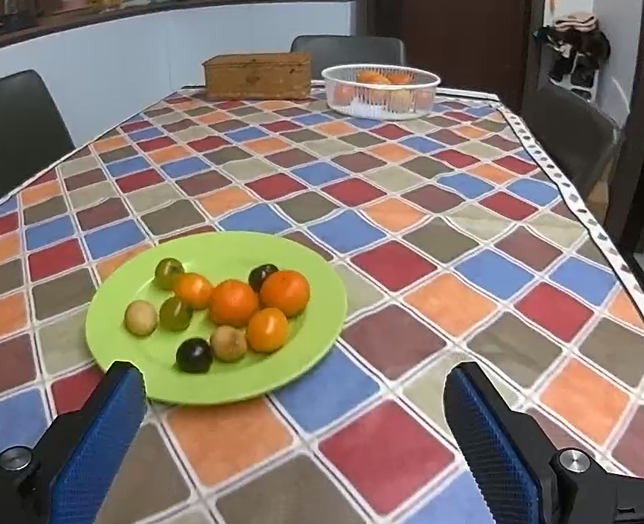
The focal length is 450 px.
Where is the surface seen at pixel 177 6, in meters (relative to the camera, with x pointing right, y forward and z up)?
(-0.670, 1.809, 1.200)

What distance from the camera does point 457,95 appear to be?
43.10 inches

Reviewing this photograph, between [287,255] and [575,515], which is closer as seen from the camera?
[575,515]

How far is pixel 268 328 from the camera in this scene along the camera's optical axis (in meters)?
0.326

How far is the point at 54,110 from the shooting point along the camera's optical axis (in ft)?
3.634

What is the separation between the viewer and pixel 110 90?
151.6 cm

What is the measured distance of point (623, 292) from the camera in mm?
398

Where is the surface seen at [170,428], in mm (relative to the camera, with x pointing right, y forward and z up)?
(-100, 279, -113)

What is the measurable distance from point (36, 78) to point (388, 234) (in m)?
1.171

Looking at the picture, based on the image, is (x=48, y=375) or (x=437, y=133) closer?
(x=48, y=375)

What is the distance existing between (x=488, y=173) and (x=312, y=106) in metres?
0.465

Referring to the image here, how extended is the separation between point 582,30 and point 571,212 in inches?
67.50

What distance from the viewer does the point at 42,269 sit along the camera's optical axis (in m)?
0.427

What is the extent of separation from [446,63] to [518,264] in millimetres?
2142

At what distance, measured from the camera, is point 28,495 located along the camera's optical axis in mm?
63

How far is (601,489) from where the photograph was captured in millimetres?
66

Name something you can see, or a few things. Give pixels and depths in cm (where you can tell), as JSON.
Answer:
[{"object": "white wire basket", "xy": [380, 90]}, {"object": "green plate", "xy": [296, 373], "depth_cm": 29.9}]

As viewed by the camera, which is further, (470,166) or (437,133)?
(437,133)
